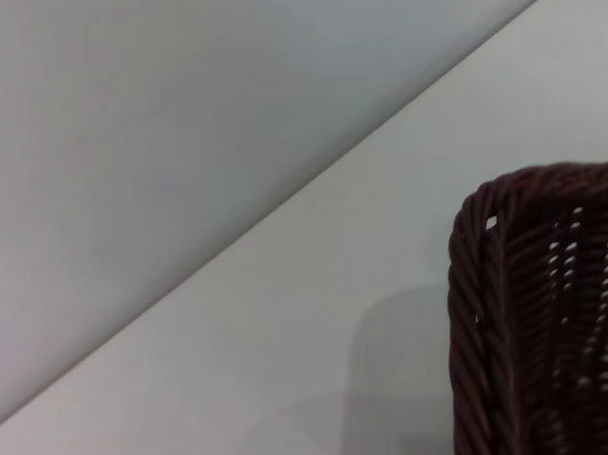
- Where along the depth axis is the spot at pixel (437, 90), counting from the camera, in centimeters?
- 43.0 cm
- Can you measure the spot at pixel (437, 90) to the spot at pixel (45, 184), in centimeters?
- 24.7 cm
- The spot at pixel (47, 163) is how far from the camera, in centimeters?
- 27.3 cm
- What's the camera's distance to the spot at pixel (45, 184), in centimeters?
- 27.7 cm
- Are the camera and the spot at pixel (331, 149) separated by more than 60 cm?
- No
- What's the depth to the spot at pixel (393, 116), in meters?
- 0.434 m
